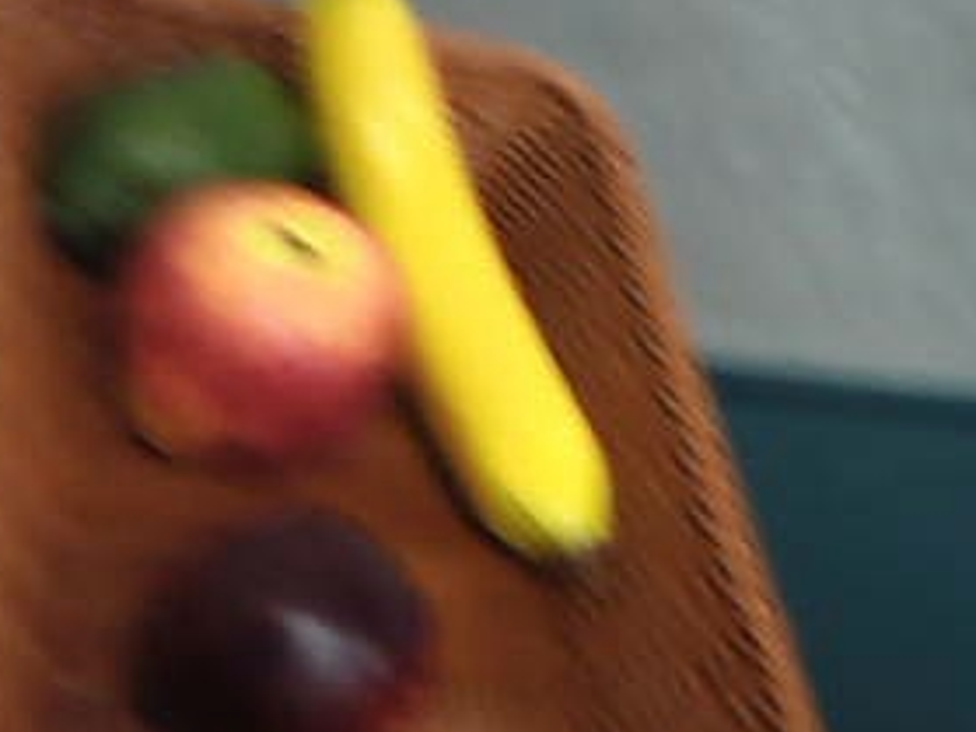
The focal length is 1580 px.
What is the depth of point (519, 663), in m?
0.424
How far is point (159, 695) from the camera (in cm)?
35.5
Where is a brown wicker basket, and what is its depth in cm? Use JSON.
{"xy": [26, 474], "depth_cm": 36.3}
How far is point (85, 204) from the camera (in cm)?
41.3
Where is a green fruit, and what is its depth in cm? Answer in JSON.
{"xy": [197, 124], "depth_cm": 42.2}
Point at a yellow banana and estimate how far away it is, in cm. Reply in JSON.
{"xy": [501, 404], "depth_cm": 42.5}
